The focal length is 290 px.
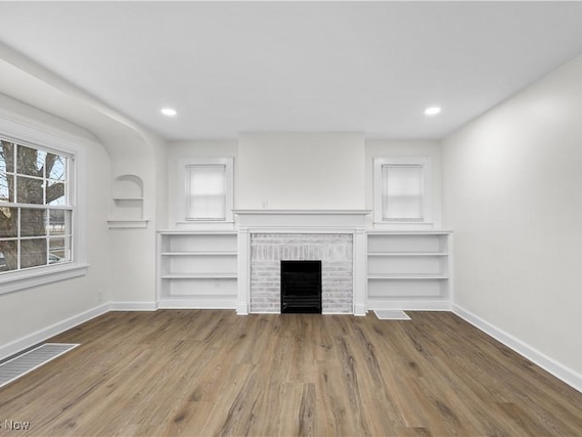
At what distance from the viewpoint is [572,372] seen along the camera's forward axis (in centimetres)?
215

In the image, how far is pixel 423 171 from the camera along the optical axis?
4.38 m

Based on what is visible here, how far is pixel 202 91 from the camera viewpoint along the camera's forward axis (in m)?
2.80

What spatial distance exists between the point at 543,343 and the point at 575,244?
934 mm

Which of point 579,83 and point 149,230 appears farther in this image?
point 149,230

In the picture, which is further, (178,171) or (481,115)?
(178,171)

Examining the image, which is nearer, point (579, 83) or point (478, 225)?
point (579, 83)

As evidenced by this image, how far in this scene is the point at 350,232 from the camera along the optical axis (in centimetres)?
394

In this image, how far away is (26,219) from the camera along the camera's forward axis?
3.03 meters

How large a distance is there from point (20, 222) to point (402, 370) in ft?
12.8

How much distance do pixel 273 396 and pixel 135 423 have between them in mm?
884

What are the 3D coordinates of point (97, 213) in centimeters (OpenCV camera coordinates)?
(-257, -7, 392)

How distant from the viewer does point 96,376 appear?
2.41 m

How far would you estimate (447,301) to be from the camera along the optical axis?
404cm

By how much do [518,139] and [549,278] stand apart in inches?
52.1

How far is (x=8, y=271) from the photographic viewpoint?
110 inches

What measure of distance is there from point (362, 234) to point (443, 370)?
1889 millimetres

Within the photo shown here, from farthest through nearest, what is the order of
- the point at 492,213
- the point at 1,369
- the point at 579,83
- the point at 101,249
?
the point at 101,249, the point at 492,213, the point at 1,369, the point at 579,83

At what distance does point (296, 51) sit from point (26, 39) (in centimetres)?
185

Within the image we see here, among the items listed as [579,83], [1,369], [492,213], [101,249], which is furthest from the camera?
[101,249]

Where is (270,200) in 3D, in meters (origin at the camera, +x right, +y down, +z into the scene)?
(-0.29, -0.26, 4.10)

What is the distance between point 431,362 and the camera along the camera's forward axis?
254 cm

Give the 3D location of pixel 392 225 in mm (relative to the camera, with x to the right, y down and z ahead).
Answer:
(1567, 110, 4390)
